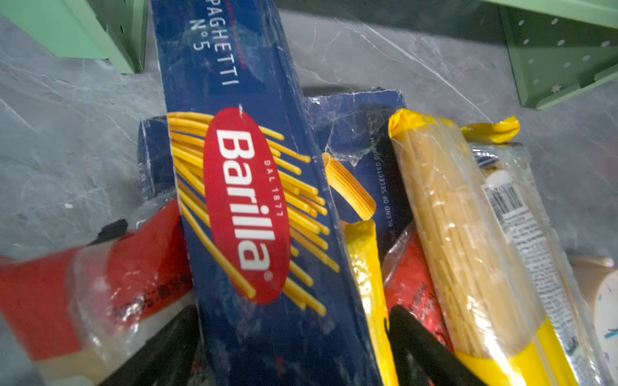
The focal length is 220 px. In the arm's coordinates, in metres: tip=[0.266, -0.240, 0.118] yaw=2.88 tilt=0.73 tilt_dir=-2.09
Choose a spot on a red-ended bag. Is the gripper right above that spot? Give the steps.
Red-ended bag: at (67, 293)
Where the gripper would land: (294, 319)
Gap right in the picture ≈ -0.097 m
Gap up in the picture ≈ 0.011 m
Picture right, in the arm's axes = (cos(yaw), sin(yaw)) = (cos(2.88), sin(2.88)) = (-0.966, 0.259)
Picture up, in the arm's axes = (-sin(yaw), cos(yaw)) = (-0.259, -0.966)
Move = gap right × picture right + gap up × picture up = -0.097 × (-0.966, 0.259) + 0.011 × (-0.259, -0.966) = (0.091, -0.036) m
New position = tip + move = (0.266, -0.240) + (0.091, -0.036) = (0.357, -0.276) m
Distance to move = √(0.091² + (-0.036)²) = 0.098 m
Lined up (within 0.02 m)? 0.098 ≥ 0.02, so no
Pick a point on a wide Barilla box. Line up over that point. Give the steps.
Wide Barilla box: at (354, 133)
Where the gripper would land: (294, 319)
Gap right in the picture ≈ 0.058 m
Gap up in the picture ≈ 0.111 m
Picture right, in the arm's axes = (cos(yaw), sin(yaw)) = (cos(2.88), sin(2.88)) = (-0.966, 0.259)
Picture up, in the arm's axes = (-sin(yaw), cos(yaw)) = (-0.259, -0.966)
Move = gap right × picture right + gap up × picture up = 0.058 × (-0.966, 0.259) + 0.111 × (-0.259, -0.966) = (-0.085, -0.092) m
New position = tip + move = (0.266, -0.240) + (-0.085, -0.092) = (0.181, -0.332) m
Distance to move = √((-0.085)² + (-0.092)²) = 0.125 m
Already lined up (within 0.02 m)? 0.125 ≥ 0.02, so no
